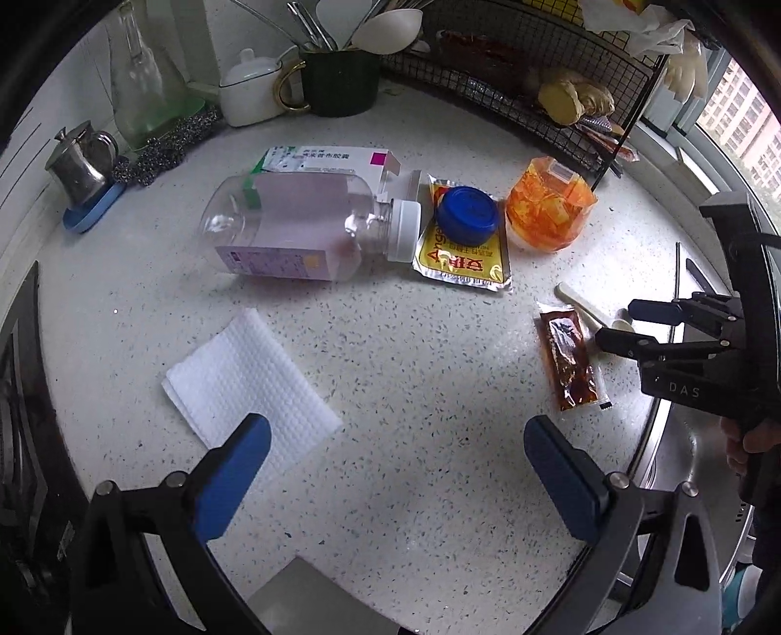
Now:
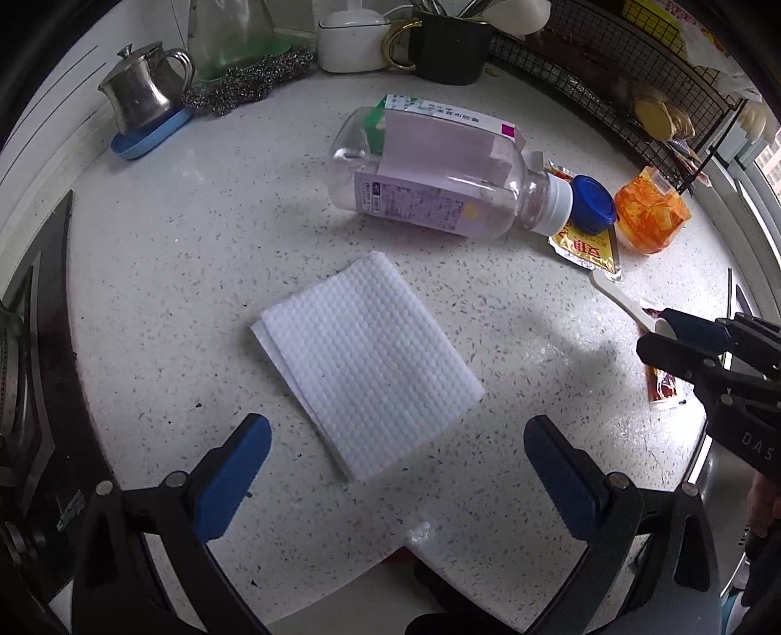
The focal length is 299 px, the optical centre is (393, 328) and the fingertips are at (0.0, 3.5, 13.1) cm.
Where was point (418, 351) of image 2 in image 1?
[278, 392]
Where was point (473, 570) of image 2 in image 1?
[364, 582]
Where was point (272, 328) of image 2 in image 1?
[174, 383]
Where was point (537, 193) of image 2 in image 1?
[386, 224]
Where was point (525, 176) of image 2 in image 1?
[374, 210]
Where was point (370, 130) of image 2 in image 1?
[247, 192]
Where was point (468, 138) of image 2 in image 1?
[313, 187]
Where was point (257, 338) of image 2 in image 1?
[166, 391]
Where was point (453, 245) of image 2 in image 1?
[318, 290]
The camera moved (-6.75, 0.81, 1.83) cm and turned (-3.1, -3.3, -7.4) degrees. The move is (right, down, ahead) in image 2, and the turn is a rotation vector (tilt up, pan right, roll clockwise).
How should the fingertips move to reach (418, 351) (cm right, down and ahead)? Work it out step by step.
Same point in image 1: (278, 392)
Lens distortion: small
With the camera's turn undone = (278, 392) rotated by (3.1, 3.3, 7.4) degrees = (292, 360)
Parallax in x = 292 - 418 = -126 px
Pixels from centre = 292 - 393 = -101 px
Depth = (focal length · move right - pixels from centre · move ahead) / parallax = (299 · (-6.75) - (-101) · 1.83) / (-126) = (-2018.25 - (-184.83)) / (-126) = -1833.42 / (-126) = 14.6 cm
Right of the camera = (x - centre x) · depth / focal length = (418 - 393) · 14.6 / 299 = 1.2 cm
Down from the camera = (y - centre y) · depth / focal length = (351 - 328) · 14.6 / 299 = 1.1 cm
Offset = (right, down, depth) - fingertips = (1.2, 1.1, 14.6) - (0.0, 3.5, 13.1) = (1.2, -2.4, 1.5) cm
Between the fingers? no
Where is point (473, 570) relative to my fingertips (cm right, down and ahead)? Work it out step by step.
Same point in image 1: (364, 582)
Lens distortion: too large to triangulate
Estimated depth ≈ 11.1 cm
Right of the camera ≈ 4.1 cm
Down from the camera ≈ 12.3 cm
Offset = (right, down, depth) - fingertips = (4.1, 12.3, 11.1) - (0.0, 3.5, 13.1) = (4.1, 8.8, -2.0) cm
Between the fingers? no
